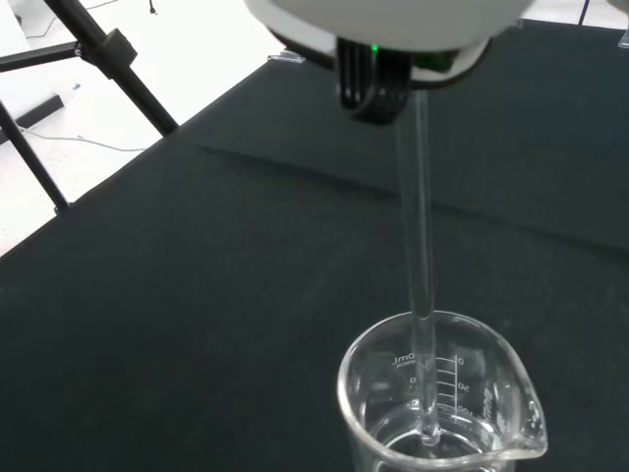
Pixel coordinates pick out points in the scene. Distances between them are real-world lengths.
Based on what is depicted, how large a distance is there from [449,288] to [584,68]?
12.18 inches

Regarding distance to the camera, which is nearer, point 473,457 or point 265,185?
point 473,457

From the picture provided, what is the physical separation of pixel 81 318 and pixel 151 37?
240.3 cm

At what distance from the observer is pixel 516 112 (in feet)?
1.700

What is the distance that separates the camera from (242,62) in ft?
7.428

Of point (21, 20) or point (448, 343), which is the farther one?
point (21, 20)

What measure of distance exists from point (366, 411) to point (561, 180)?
276mm

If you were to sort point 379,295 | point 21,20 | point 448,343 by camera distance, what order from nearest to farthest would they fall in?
point 448,343 < point 379,295 < point 21,20

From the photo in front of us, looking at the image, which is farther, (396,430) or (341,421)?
(341,421)

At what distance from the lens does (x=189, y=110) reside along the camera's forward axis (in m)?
2.034

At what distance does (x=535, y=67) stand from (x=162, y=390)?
44.8cm

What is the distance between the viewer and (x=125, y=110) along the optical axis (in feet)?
6.752

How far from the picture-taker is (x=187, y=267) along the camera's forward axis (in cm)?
42.4

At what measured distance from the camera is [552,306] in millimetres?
356

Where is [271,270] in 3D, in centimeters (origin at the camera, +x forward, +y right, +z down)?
(41.0, -3.1, 2.3)

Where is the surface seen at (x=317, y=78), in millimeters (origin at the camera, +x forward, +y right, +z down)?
(616, 1, -163)

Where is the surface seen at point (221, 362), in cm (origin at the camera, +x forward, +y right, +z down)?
(35.7, -5.7, 7.5)

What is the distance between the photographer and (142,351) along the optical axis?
1.220 ft

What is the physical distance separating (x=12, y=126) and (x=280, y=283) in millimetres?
645

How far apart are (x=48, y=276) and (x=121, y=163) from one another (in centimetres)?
144.1

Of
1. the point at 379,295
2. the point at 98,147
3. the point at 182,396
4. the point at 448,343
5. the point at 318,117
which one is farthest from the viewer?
the point at 98,147

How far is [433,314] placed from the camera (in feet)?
0.791

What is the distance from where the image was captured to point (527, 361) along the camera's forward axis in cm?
33.0
